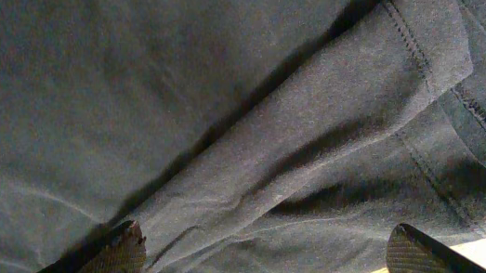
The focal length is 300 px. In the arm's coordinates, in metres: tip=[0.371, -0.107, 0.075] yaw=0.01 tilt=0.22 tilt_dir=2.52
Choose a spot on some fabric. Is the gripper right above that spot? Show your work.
Fabric: at (271, 108)
Going straight down, the gripper lands at: (291, 152)
Error right in the picture ≈ -0.011 m
Error up in the picture ≈ 0.025 m
Picture right, in the arm's axes = (cos(yaw), sin(yaw)) = (cos(0.01), sin(0.01)) = (1.000, 0.010)
Picture up, in the arm's axes = (-sin(yaw), cos(yaw)) = (-0.010, 1.000)
Move = error right * picture right + error up * picture up = -0.011 * (1.000, 0.010) + 0.025 * (-0.010, 1.000) = (-0.011, 0.025) m
Goal = tip + move = (0.371, -0.107) + (-0.011, 0.025) = (0.360, -0.082) m
Distance to move = sqrt((-0.011)^2 + 0.025^2) = 0.027 m
Lined up (within 0.02 m)? 0.027 >= 0.02, so no
